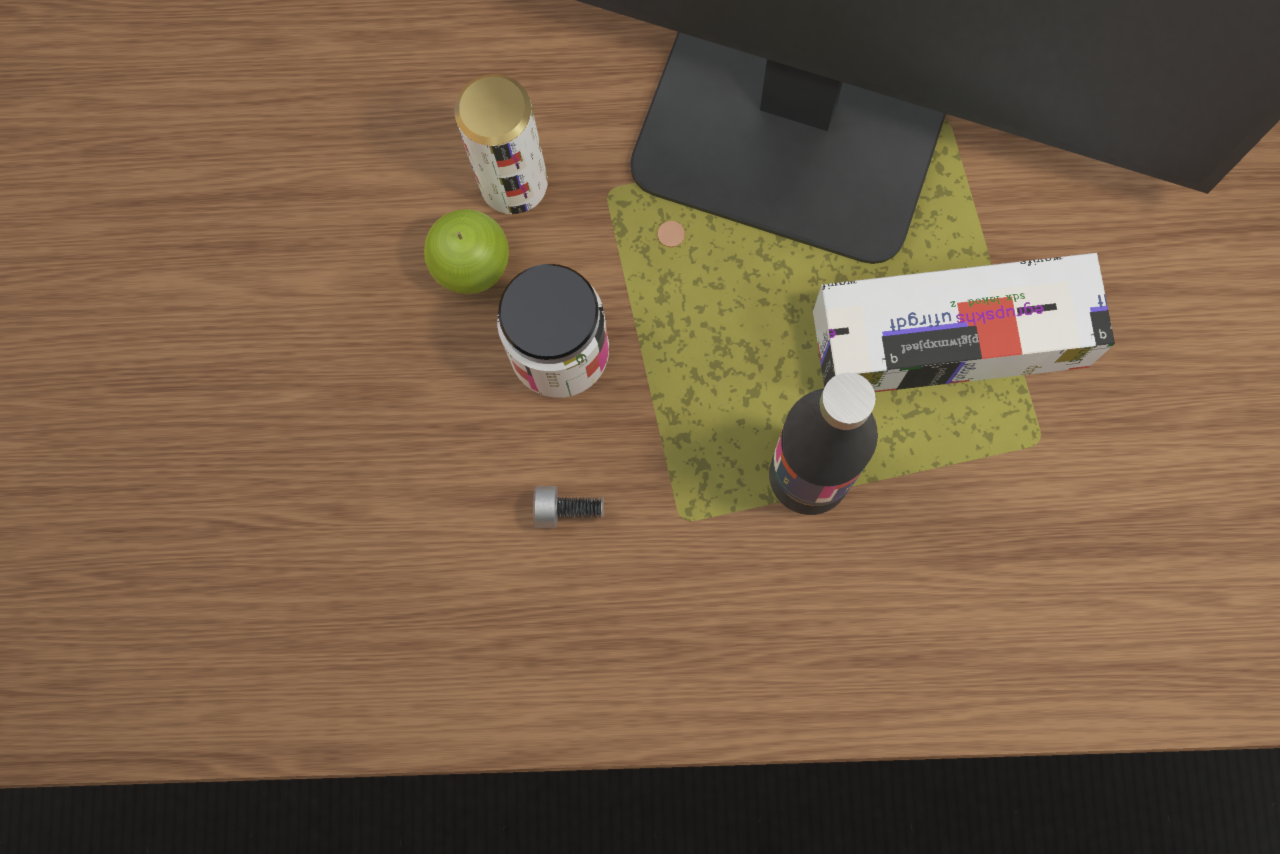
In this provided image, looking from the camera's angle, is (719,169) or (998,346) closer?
(998,346)

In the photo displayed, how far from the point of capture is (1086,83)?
0.856 m

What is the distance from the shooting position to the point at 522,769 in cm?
96.7

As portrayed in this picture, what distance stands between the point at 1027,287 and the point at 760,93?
261 mm

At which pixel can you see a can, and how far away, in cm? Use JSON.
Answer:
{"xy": [502, 143], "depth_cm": 93.4}

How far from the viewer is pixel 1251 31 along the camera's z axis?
753 mm

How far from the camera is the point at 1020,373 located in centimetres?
101.5

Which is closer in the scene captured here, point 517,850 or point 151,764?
point 151,764

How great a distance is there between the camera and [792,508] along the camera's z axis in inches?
39.19

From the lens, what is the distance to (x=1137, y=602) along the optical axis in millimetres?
983

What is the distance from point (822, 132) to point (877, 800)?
921mm

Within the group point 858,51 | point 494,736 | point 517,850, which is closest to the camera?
point 858,51

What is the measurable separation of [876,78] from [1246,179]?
329mm

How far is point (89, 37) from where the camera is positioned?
1104 mm

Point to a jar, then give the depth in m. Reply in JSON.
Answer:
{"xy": [553, 330], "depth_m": 0.934}

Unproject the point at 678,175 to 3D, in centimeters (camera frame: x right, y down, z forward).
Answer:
(3.0, -19.4, 105.4)

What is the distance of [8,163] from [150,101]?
12.1cm

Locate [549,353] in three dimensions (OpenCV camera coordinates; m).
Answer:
(-0.061, -0.050, 0.930)

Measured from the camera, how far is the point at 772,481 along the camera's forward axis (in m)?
0.990
